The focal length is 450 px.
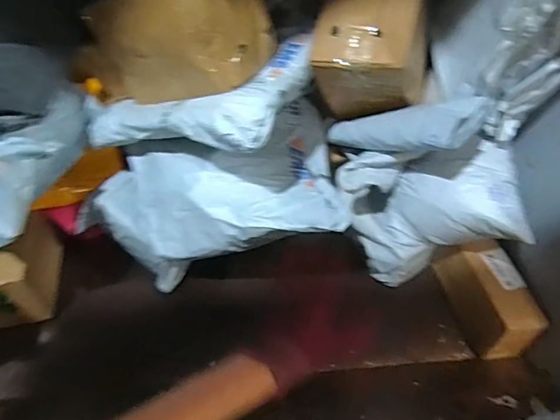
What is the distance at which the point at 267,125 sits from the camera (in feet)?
1.85

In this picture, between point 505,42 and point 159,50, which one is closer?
point 505,42

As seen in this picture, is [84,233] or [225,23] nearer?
[225,23]

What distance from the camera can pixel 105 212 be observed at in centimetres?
75.1

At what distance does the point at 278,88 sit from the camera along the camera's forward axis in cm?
58.4

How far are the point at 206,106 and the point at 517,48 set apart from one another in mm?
389

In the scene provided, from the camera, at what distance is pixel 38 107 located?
617mm

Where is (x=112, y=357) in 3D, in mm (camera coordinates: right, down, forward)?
(-296, 260, 785)

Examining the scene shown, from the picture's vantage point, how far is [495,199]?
61.3cm

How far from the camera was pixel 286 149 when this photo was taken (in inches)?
28.52

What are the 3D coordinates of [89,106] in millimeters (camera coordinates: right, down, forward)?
(-295, -160, 692)

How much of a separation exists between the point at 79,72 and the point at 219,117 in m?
0.30

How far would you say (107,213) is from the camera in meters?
0.75

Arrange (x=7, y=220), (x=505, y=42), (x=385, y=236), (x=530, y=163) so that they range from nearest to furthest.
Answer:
(x=505, y=42) < (x=7, y=220) < (x=530, y=163) < (x=385, y=236)

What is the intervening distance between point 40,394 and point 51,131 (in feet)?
1.32

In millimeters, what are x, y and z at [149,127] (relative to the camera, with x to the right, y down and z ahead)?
(-178, -113, 610)

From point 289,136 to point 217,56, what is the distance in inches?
8.04

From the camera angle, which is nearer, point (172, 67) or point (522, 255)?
point (172, 67)

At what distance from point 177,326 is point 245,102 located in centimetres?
50.4

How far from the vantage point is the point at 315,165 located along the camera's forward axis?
72.3 cm

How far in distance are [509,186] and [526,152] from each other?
2.50 inches

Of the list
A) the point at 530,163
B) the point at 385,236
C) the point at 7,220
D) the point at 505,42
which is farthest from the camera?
the point at 385,236

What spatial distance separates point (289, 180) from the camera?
0.69 m
